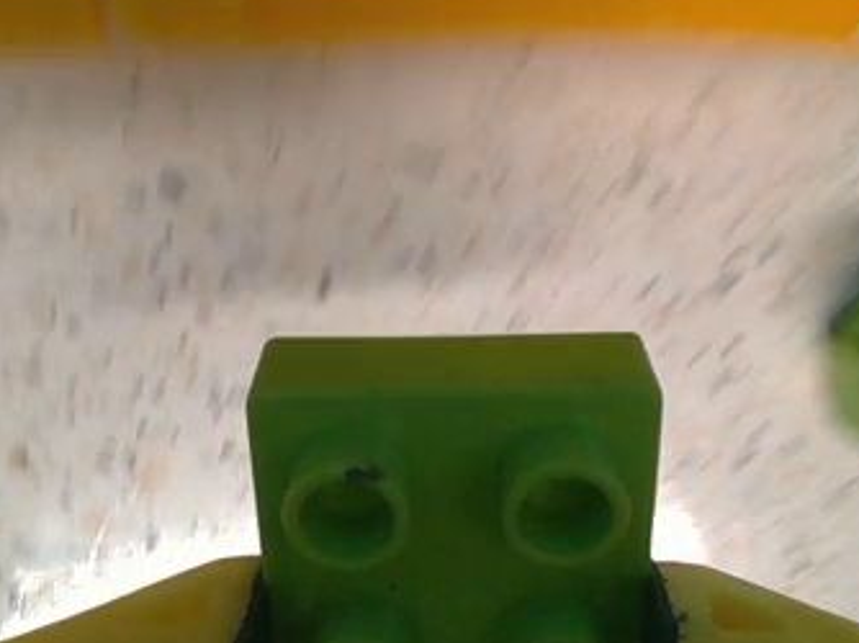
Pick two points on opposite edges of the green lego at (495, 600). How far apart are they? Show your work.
Actual size ≈ 3.0 cm
Endpoints: (271, 600), (641, 600)
Apparent size = 641 - 271 = 370 px
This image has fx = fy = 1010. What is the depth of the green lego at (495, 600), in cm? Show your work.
Distance = focal length × actual size / apparent size = 1010 × 3.0 / 370 = 8.2 cm
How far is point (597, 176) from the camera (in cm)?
17.2
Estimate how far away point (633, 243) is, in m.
0.18
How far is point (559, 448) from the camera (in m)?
0.08
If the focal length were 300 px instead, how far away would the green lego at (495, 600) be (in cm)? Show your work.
Distance = focal length × actual size / apparent size = 300 × 3.0 / 370 = 2.4 cm
